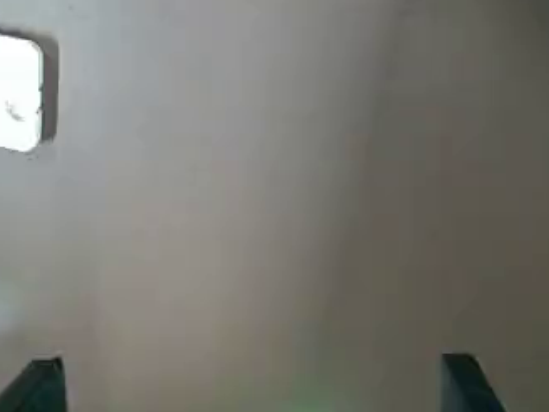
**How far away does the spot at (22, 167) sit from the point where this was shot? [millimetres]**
Somewhere near 667 mm.

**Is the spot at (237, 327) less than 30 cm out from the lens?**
no

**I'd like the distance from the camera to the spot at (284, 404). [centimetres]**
Around 75.3 cm.

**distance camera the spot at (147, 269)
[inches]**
Maybe 27.5 in.

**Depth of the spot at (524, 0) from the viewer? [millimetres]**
About 525 mm from the camera.

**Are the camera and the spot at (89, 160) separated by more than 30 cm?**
yes

